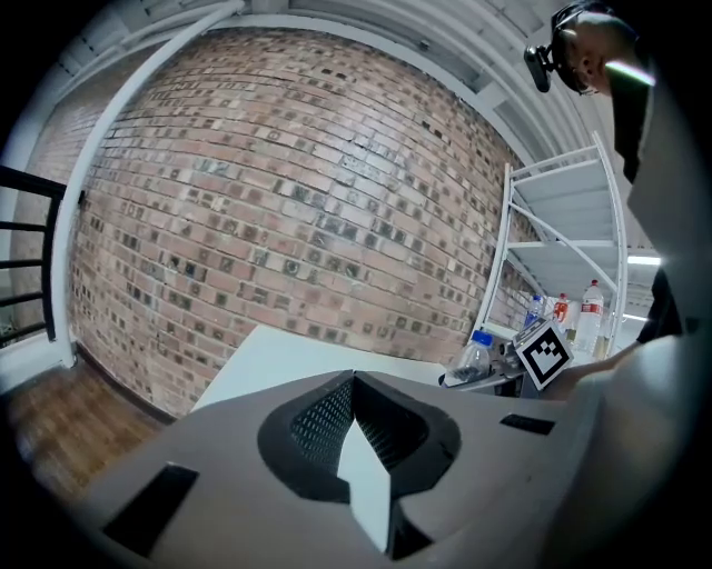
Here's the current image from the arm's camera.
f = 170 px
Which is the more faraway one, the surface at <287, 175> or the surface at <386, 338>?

The surface at <386, 338>.

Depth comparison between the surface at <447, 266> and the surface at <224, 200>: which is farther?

The surface at <447, 266>.

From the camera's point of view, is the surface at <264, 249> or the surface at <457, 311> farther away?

The surface at <457, 311>.

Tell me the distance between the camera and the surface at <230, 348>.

500mm.

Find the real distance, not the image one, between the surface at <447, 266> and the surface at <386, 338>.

418mm.

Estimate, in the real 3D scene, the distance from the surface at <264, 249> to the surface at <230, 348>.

378mm.

